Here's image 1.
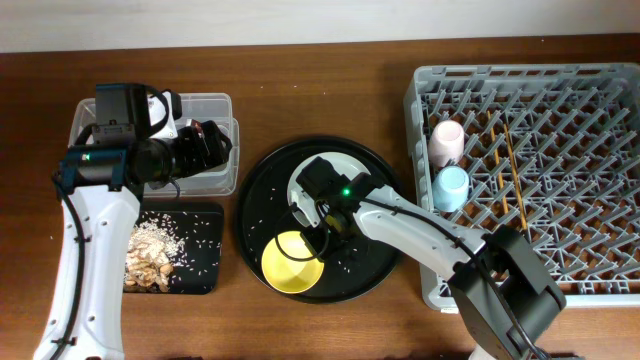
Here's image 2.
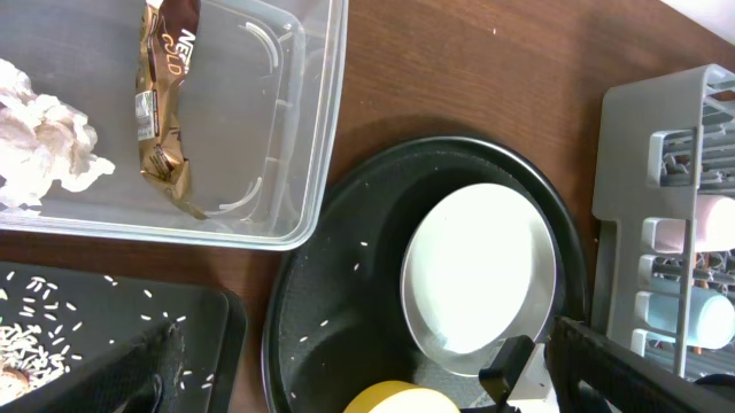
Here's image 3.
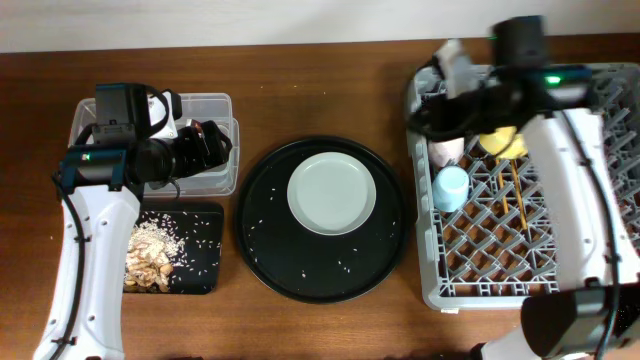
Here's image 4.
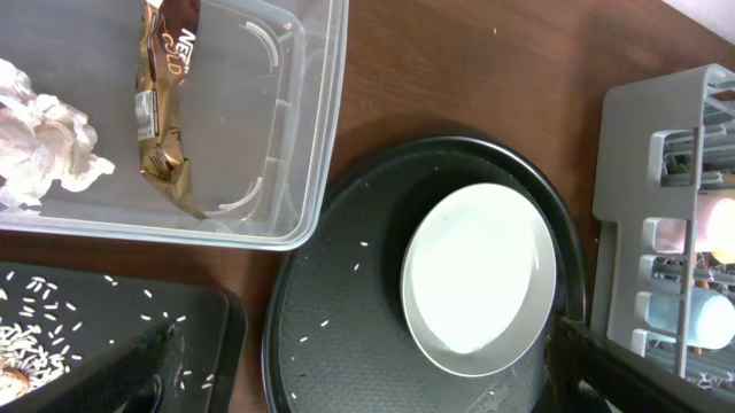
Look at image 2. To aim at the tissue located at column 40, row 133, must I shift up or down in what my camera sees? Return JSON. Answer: {"estimate": "up"}
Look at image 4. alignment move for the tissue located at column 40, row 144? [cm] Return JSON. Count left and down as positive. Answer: {"left_cm": 18.1, "down_cm": -1.4}
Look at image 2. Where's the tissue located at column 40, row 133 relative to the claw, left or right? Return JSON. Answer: {"estimate": "left"}
